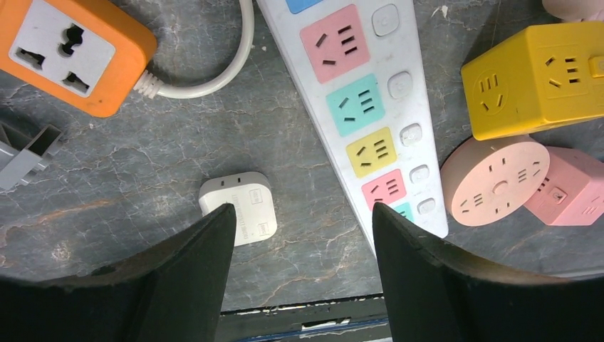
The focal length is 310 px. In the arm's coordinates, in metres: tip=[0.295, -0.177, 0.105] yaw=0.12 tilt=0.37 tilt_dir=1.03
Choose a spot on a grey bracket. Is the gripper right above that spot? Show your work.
Grey bracket: at (25, 154)
Where the gripper would land: (272, 126)
Error right in the image ≈ -0.140 m
Error up in the image ≈ 0.013 m, after correcting for the viewing angle (in raw pixels, the point is below the landing spot)
Image right, in the arm's axes = (cos(yaw), sin(yaw)) = (cos(0.12), sin(0.12)) = (0.993, 0.120)
Image up, in the arm's axes = (-sin(yaw), cos(yaw)) = (-0.120, 0.993)
Move = error right × image right + error up × image up = -0.140 × (0.993, 0.120) + 0.013 × (-0.120, 0.993) = (-0.141, -0.004) m
Target = tip + move = (0.295, -0.177) + (-0.141, -0.004) = (0.154, -0.181) m
Length of the move = √((-0.141)² + (-0.004)²) = 0.141 m
Lined up (within 0.02 m)? 0.141 ≥ 0.02, so no
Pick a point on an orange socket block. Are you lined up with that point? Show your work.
Orange socket block: at (101, 24)
Where the gripper would land: (272, 126)
Error right in the image ≈ -0.080 m
Error up in the image ≈ 0.076 m
Image right, in the arm's axes = (cos(yaw), sin(yaw)) = (cos(0.12), sin(0.12)) = (0.993, 0.120)
Image up, in the arm's axes = (-sin(yaw), cos(yaw)) = (-0.120, 0.993)
Move = error right × image right + error up × image up = -0.080 × (0.993, 0.120) + 0.076 × (-0.120, 0.993) = (-0.089, 0.066) m
Target = tip + move = (0.295, -0.177) + (-0.089, 0.066) = (0.206, -0.111) m
Length of the move = √((-0.089)² + 0.066²) = 0.111 m
Lined up (within 0.02 m)? 0.111 ≥ 0.02, so no
